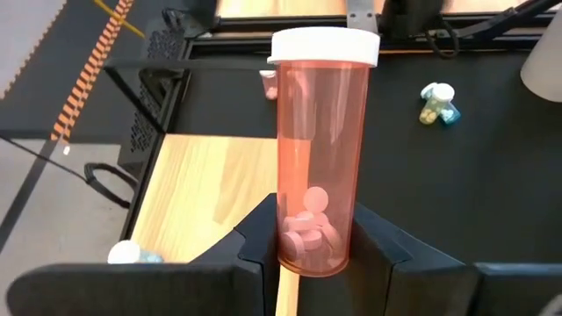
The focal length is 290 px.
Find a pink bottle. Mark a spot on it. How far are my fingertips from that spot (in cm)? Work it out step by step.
Where the fingertips would meet: pixel (309, 210), depth ~ 11.0 cm
Pink bottle: pixel (325, 57), depth ~ 6.3 cm
Forward = object depth - fingertip depth = 6.3 - 11.0 = -4.7 cm
Right of the fingertips ~ -0.1 cm
Down from the fingertips ~ -4.2 cm
Distance = sqrt(forward**2 + right**2 + down**2) = sqrt((-4.7)**2 + (-0.1)**2 + (-4.2)**2) = 6.3 cm
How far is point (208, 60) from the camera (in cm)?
51.7
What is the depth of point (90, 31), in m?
1.951
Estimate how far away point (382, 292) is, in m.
0.066
